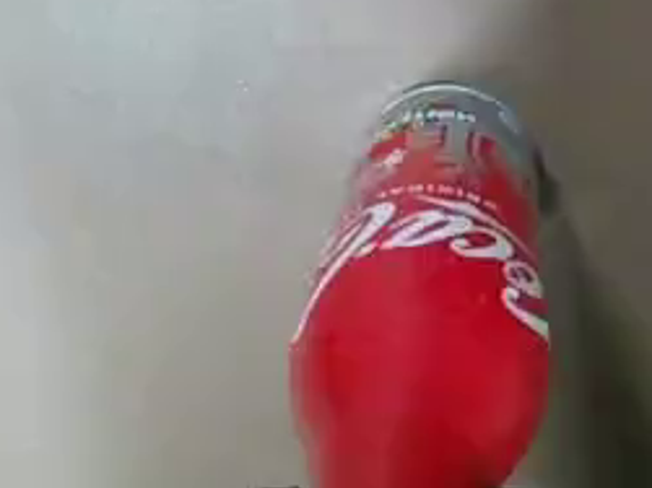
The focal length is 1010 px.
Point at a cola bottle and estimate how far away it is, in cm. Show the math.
Location: (416, 338)
Edges: (296, 417), (537, 421)
Size in pixels = √((537 − 296)² + (421 − 417)²) = 241 px
Actual size ≈ 4.3 cm
Depth = focal length × actual size ÷ size in pixels = 1010 × 4.3 ÷ 241 = 18.0 cm
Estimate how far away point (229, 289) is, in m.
0.323
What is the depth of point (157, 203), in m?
0.312
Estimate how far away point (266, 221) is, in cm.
31.1
